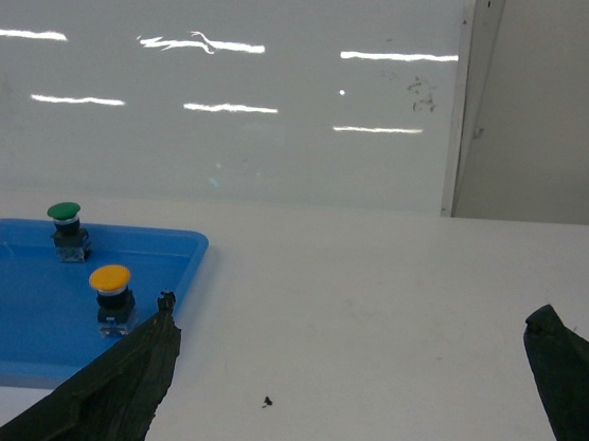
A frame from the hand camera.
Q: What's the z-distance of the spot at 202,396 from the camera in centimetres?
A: Approximately 40.5cm.
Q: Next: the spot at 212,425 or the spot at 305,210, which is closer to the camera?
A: The spot at 212,425.
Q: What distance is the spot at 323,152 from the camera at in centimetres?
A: Approximately 74.9cm.
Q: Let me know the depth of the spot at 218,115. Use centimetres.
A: Approximately 74.8cm.
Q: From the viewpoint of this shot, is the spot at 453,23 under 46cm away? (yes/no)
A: No.
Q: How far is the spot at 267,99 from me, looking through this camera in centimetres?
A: Approximately 73.6cm.
